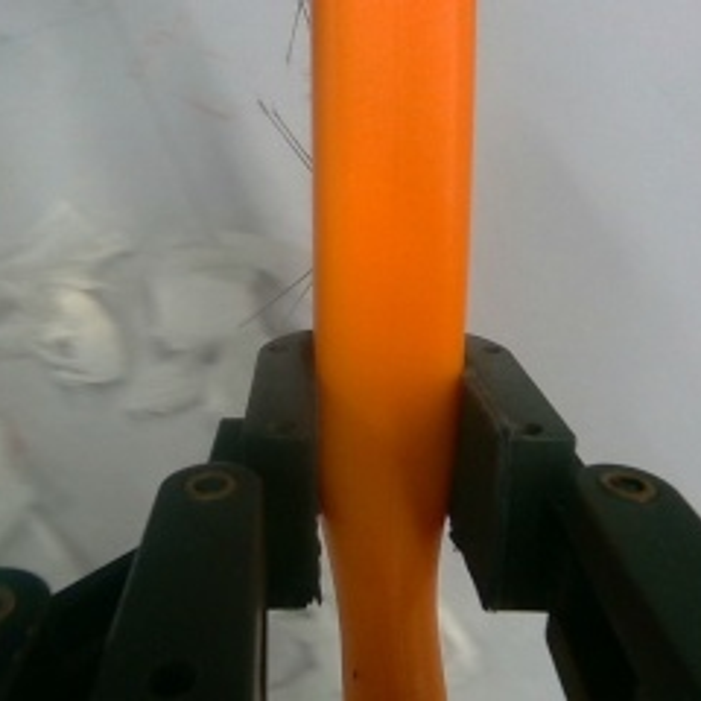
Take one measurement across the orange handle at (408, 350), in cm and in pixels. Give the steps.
Real size ~ 2.1 cm
Edges: (316, 350), (462, 350)
Size in the image = 462 - 316 = 146 px
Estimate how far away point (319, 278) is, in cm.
9.0
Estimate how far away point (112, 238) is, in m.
0.228
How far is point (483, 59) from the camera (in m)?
0.255
